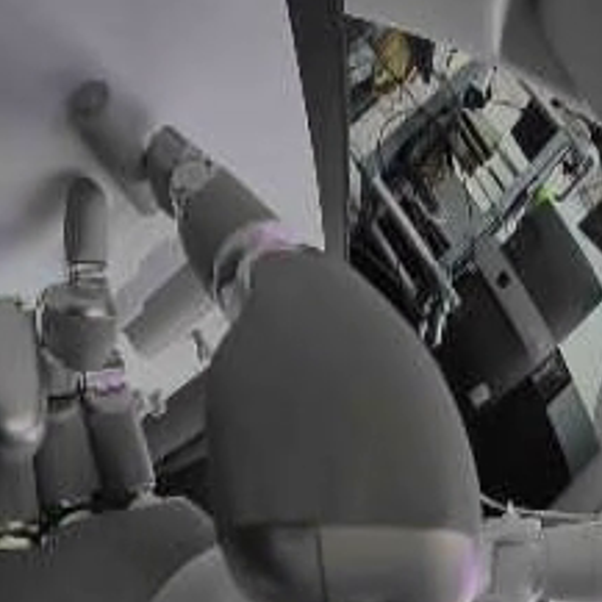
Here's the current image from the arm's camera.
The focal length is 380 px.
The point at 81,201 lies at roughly 10.2 centimetres from the camera.
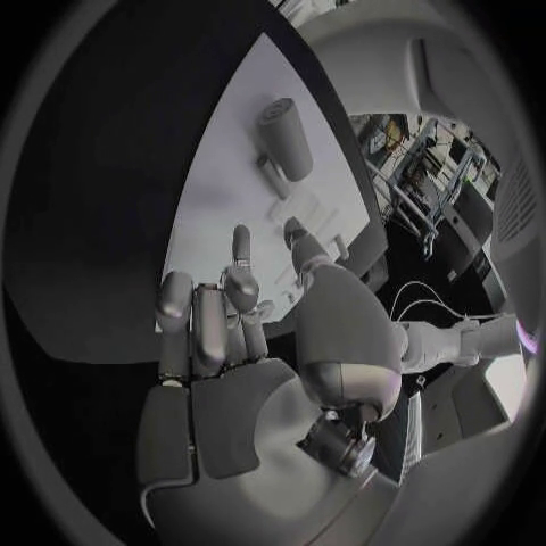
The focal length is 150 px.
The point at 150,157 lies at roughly 9.3 centimetres from the camera.
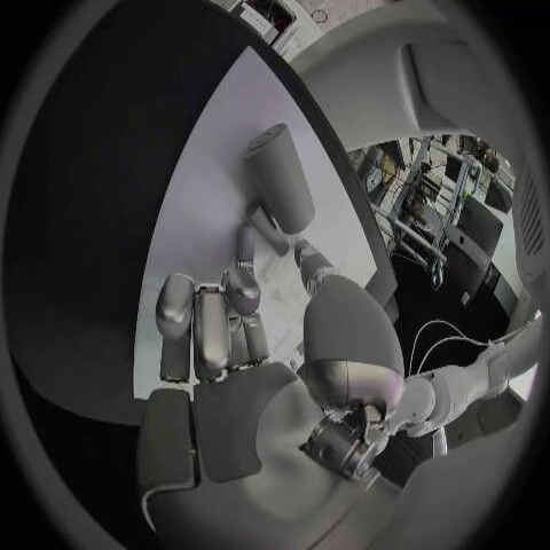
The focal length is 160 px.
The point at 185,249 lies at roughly 11.2 centimetres from the camera.
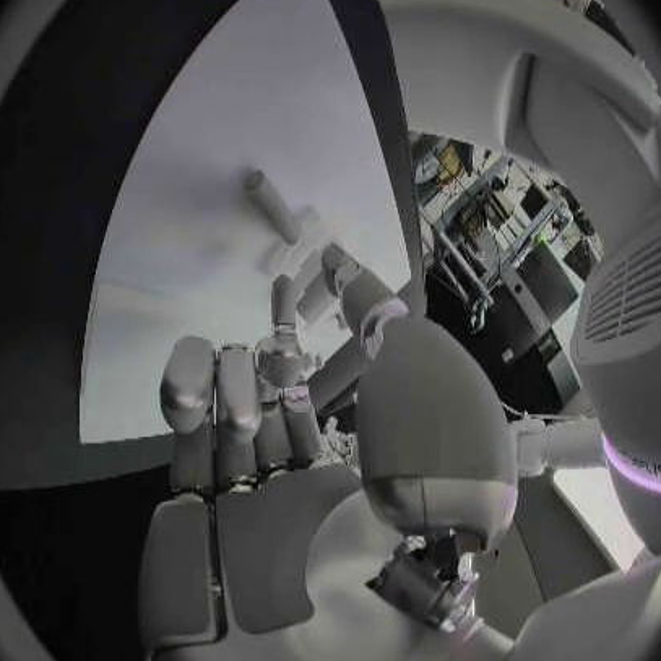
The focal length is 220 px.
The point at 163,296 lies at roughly 12.4 centimetres from the camera.
